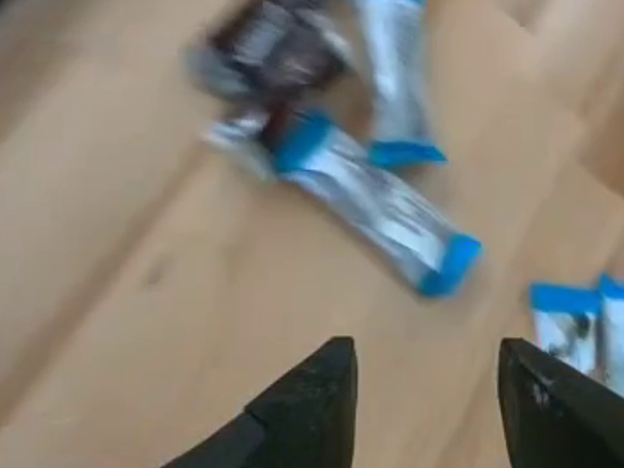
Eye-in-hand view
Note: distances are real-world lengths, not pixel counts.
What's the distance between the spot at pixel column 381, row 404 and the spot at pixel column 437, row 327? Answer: 41 mm
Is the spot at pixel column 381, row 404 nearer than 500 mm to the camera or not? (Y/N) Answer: Y
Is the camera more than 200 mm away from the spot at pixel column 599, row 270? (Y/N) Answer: Y
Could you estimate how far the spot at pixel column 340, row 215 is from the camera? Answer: 239 mm
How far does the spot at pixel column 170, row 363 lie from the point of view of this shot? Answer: 226 mm
